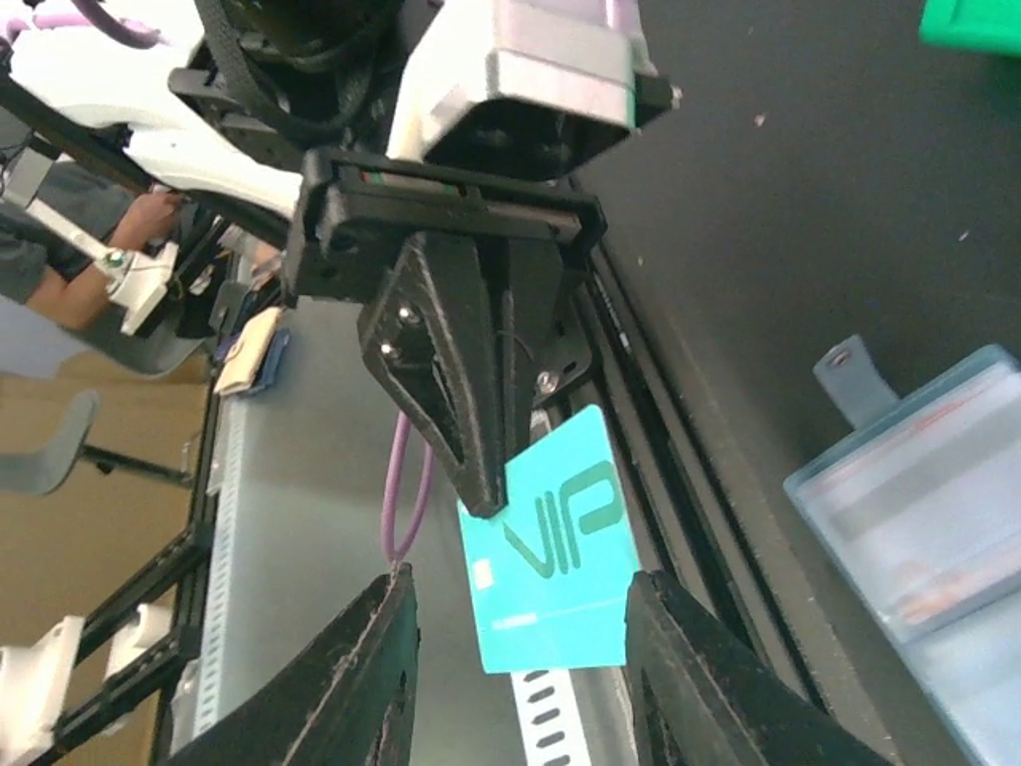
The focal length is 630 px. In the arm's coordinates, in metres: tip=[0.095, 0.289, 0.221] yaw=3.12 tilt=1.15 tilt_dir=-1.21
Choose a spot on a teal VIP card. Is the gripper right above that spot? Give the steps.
Teal VIP card: pixel (554, 559)
Where the gripper would land: (890, 703)
Error right in the image ≈ -0.026 m
Error up in the image ≈ 0.022 m
Image right, in the arm's axes = (cos(yaw), sin(yaw)) = (cos(3.12), sin(3.12)) = (-1.000, 0.022)
Image up, in the arm's axes = (-sin(yaw), cos(yaw)) = (-0.022, -1.000)
Move = error right · image right + error up · image up = -0.026 · (-1.000, 0.022) + 0.022 · (-0.022, -1.000) = (0.026, -0.023) m
New position = tip + move = (0.095, 0.289) + (0.026, -0.023) = (0.121, 0.266) m
Distance to move = √(0.026² + (-0.023)²) = 0.035 m
Lined up (within 0.02 m)? 0.035 ≥ 0.02, so no
